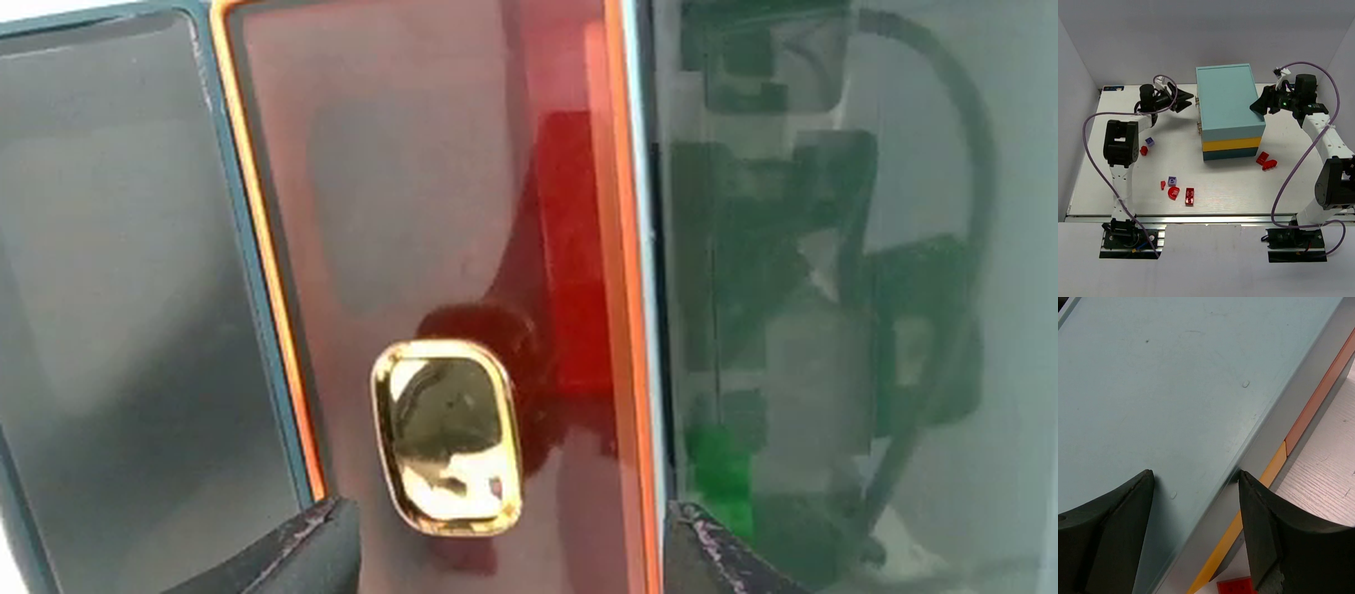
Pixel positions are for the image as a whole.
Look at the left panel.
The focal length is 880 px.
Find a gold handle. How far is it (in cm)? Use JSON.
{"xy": [440, 441], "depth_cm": 16.5}
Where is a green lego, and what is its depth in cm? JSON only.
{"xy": [724, 481], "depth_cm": 16.8}
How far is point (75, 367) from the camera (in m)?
0.191
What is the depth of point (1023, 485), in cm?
15.7
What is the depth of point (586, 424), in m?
0.169
